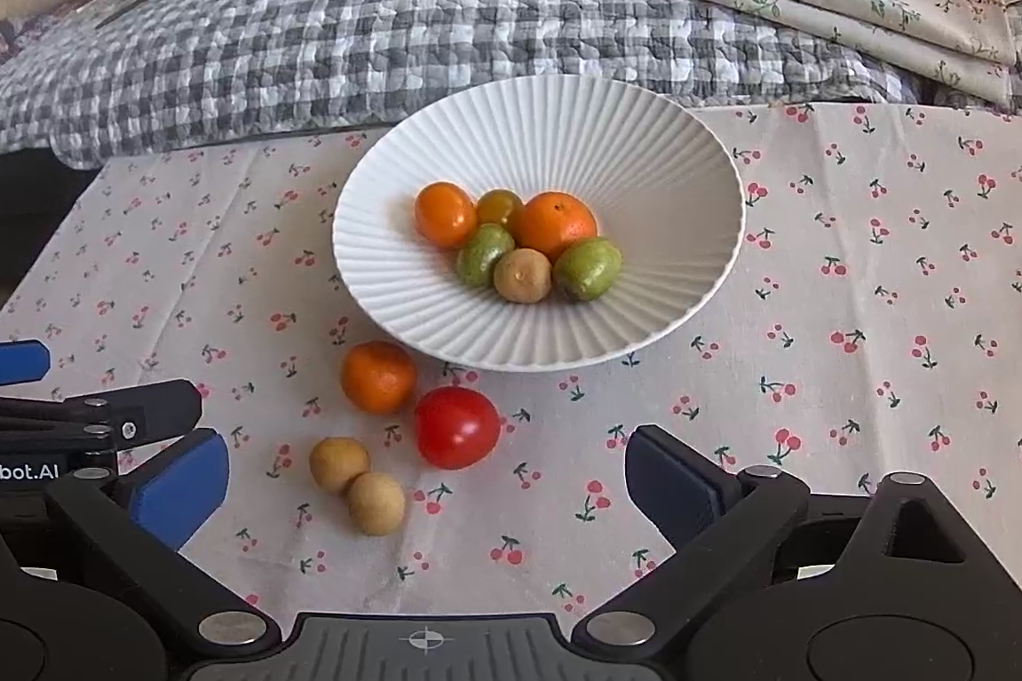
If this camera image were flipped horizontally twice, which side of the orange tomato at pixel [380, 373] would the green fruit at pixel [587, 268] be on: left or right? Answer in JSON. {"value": "right"}
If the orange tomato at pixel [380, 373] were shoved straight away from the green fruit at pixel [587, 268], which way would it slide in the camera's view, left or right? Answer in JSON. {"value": "left"}
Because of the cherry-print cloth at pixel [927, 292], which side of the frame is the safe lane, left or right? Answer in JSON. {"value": "left"}
